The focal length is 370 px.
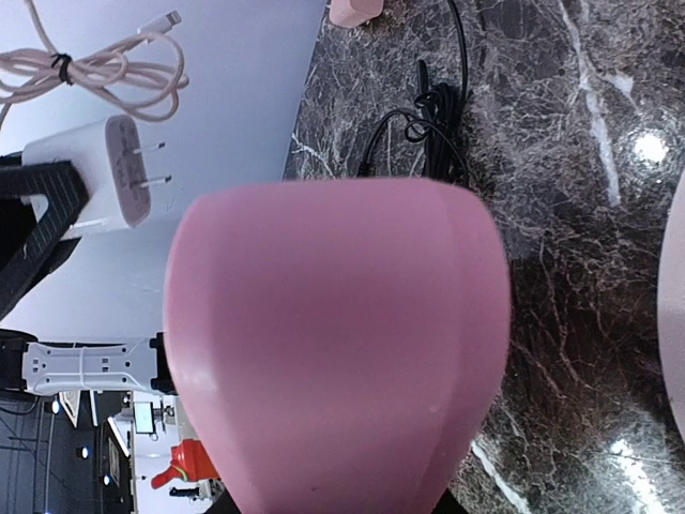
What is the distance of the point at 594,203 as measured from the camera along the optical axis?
0.10 meters

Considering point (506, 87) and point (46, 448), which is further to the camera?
point (46, 448)

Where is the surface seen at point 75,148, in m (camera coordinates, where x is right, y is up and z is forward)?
(-0.089, 0.038, 0.102)

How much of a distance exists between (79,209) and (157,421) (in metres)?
3.55

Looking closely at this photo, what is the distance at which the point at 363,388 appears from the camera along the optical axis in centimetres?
3.3

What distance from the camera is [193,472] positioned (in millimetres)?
586

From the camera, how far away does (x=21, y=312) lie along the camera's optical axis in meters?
0.51

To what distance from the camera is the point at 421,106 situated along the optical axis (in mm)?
166

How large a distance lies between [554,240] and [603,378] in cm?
5.3

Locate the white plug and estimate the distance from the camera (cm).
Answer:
(97, 171), 10.6 cm

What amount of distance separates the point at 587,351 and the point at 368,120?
208mm

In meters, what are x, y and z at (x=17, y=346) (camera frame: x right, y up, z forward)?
(-0.393, -0.111, 0.331)

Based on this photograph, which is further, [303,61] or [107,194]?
[303,61]

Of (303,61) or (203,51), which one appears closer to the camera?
(203,51)

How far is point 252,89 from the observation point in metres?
0.42

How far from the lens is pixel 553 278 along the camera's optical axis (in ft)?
0.39

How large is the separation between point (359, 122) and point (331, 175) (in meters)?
0.06

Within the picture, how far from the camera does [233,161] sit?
475 mm
